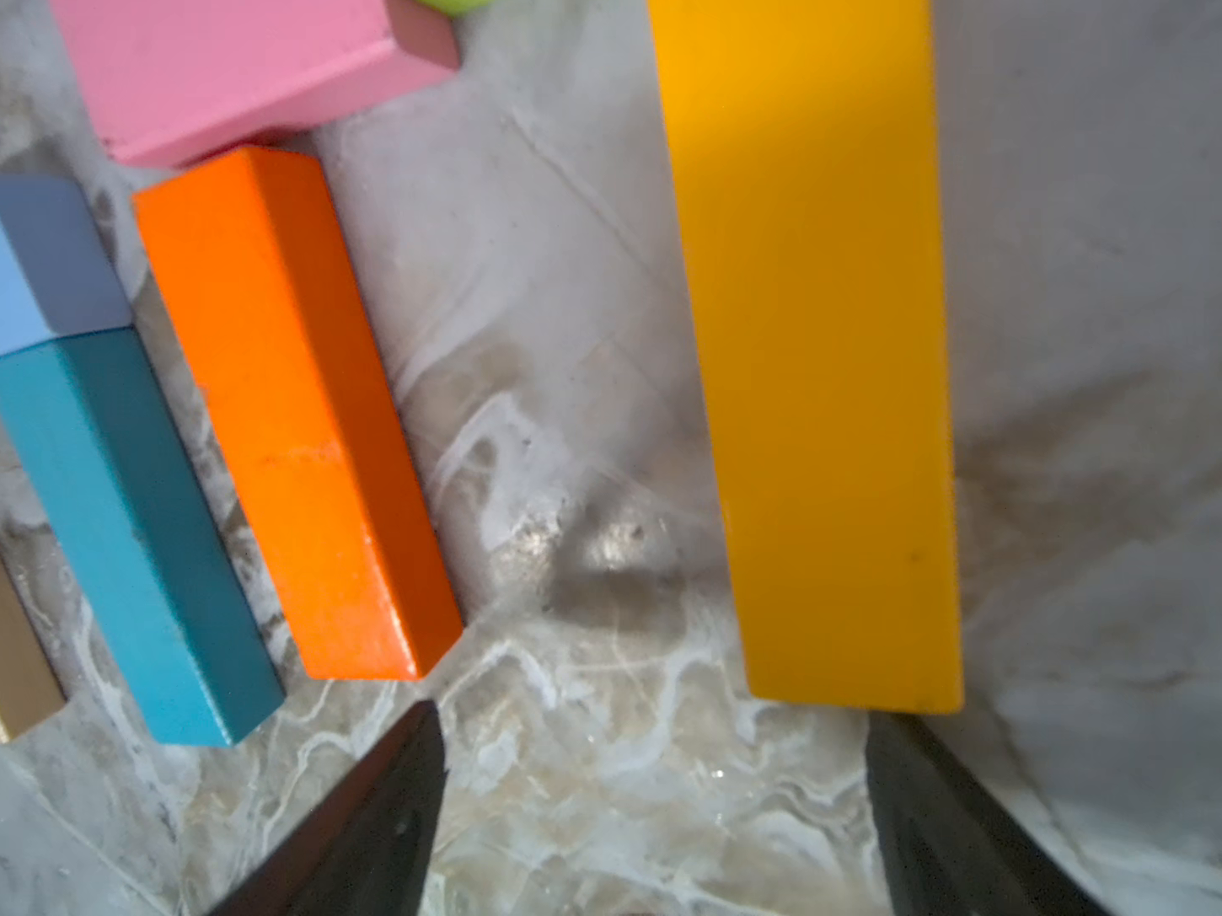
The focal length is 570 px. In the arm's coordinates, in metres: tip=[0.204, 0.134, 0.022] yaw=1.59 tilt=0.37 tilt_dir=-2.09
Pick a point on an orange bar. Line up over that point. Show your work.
Orange bar: pixel (240, 226)
Where the gripper would land: (681, 681)
Offset right in the image ≈ -0.071 m
Offset up in the image ≈ 0.075 m
Image right, in the arm's axes = (cos(yaw), sin(yaw)) = (cos(1.59), sin(1.59)) = (-0.019, 1.000)
Image up, in the arm's axes = (-sin(yaw), cos(yaw)) = (-1.000, -0.019)
Move = offset right * image right + offset up * image up = -0.071 * (-0.019, 1.000) + 0.075 * (-1.000, -0.019) = (-0.074, -0.072) m
Target = tip + move = (0.204, 0.134) + (-0.074, -0.072) = (0.130, 0.062) m
Length of the move = sqrt((-0.074)^2 + (-0.072)^2) = 0.103 m
Lined up before moving (within 0.02 m)? 0.103 >= 0.02, so no
